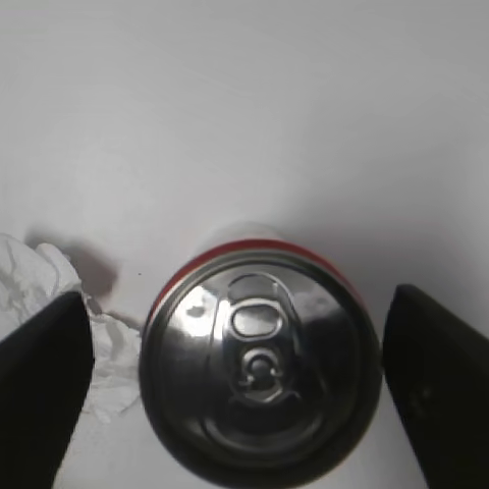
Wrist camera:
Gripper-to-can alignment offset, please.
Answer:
0.004 meters to the right, 0.001 meters down
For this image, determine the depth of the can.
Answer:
0.109 meters
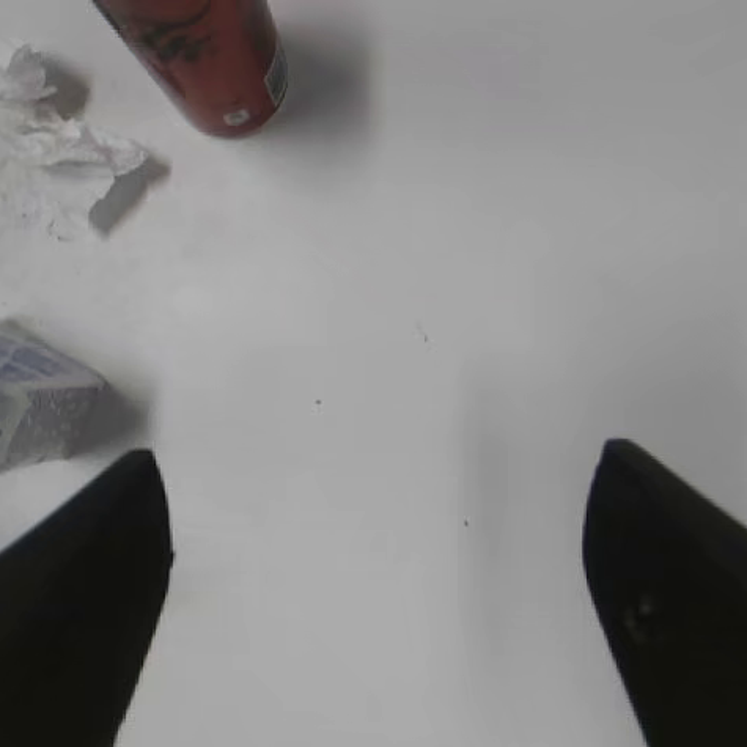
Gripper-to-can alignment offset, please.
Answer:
0.056 meters to the left, 0.054 meters up
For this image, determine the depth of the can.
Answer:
0.278 meters
